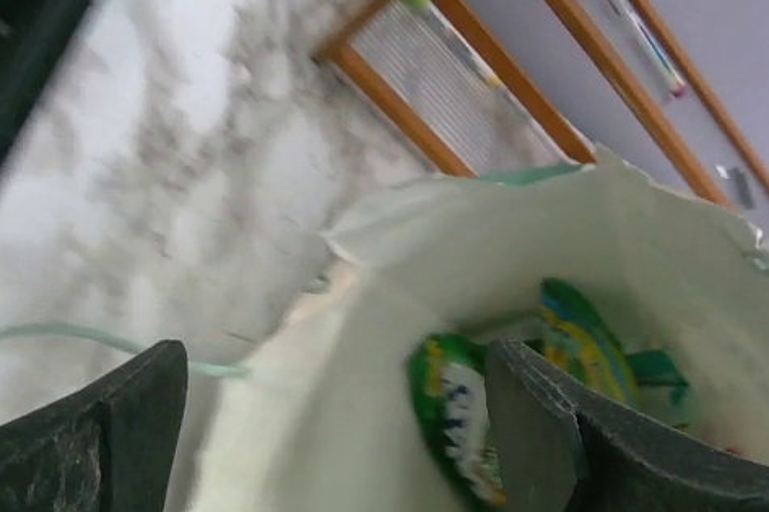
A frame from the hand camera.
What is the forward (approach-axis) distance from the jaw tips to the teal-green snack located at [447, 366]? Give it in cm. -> 12.0
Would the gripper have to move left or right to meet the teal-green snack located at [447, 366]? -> right
